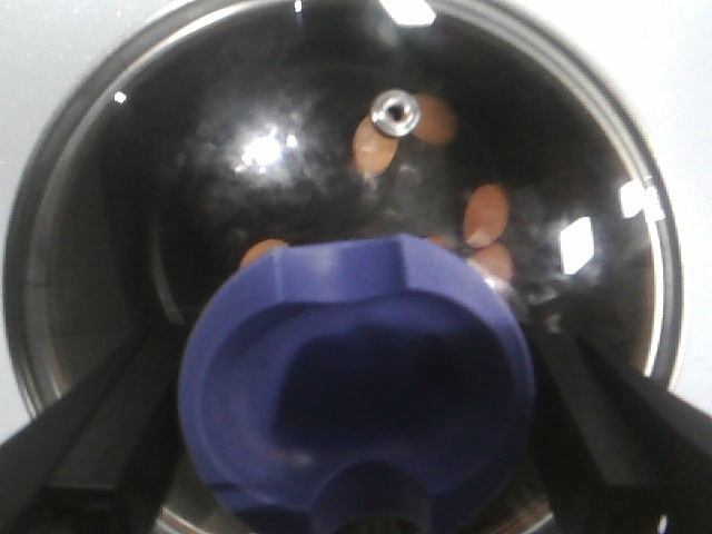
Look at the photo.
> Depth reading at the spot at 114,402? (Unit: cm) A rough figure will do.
8 cm
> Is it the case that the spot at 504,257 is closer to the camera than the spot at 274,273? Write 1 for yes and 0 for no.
0
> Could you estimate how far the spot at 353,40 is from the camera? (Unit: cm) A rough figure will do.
14 cm
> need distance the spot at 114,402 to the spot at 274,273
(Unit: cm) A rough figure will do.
3 cm
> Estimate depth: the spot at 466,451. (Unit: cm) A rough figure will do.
9 cm
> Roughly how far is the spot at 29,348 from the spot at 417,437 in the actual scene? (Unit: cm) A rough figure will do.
11 cm
